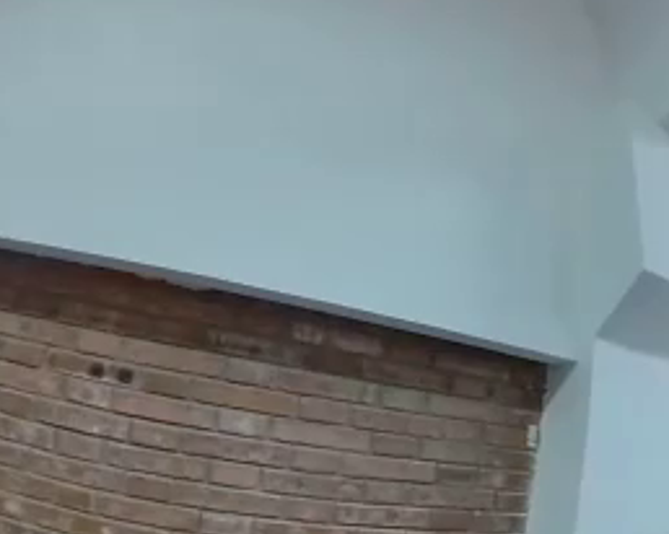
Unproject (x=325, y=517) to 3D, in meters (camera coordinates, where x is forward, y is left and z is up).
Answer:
(0.786, 0.043, -0.566)

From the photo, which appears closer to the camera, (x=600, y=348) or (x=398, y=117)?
(x=600, y=348)

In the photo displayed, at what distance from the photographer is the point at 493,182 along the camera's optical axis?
38.22 inches

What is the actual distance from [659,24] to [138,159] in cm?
152.8

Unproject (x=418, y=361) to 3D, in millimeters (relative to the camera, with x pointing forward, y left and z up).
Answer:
(933, -205, -232)

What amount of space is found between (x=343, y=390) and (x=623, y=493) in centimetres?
76.0

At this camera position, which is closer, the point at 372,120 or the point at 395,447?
the point at 395,447

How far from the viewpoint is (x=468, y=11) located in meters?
1.190

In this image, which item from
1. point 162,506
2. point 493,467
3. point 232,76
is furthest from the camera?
point 232,76

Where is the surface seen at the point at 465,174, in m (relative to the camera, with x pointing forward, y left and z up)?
(0.964, -0.320, 0.243)

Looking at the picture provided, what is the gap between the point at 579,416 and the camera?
777 mm

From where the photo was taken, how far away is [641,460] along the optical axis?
27.97 inches

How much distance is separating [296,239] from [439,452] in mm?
610

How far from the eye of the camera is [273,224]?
855 millimetres

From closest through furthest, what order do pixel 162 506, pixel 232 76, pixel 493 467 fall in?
pixel 162 506 → pixel 493 467 → pixel 232 76

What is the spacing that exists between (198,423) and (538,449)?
88.0cm

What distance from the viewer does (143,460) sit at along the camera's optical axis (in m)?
0.790

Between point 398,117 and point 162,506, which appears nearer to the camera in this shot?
point 162,506

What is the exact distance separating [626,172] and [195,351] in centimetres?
113.7

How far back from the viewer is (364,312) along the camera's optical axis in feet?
2.725

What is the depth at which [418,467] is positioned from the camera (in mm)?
846

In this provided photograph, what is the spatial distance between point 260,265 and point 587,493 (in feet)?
2.964

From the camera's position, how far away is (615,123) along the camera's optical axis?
924mm
